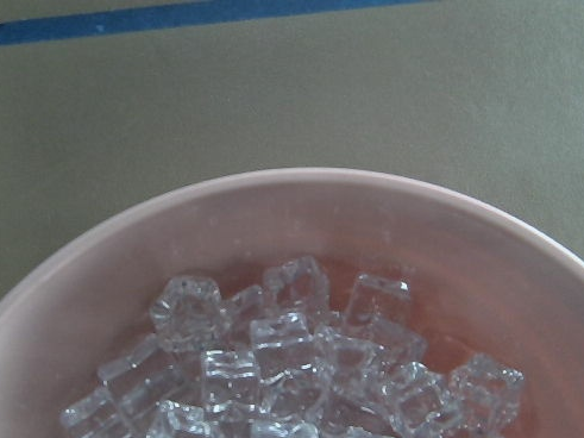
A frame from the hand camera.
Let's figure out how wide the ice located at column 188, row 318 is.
2.2 cm.
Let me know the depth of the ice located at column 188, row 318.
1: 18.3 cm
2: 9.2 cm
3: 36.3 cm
1: 18.3 cm
